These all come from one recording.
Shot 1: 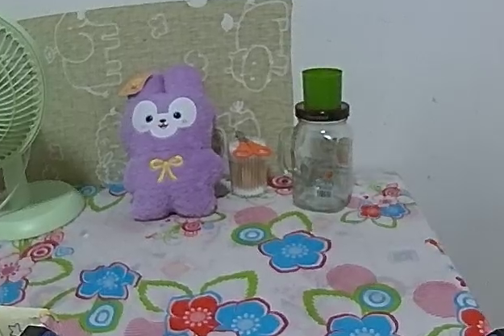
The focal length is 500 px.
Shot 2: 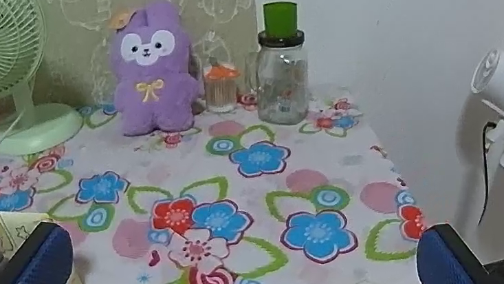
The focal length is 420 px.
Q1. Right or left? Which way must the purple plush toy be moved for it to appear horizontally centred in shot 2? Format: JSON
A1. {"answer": "right"}

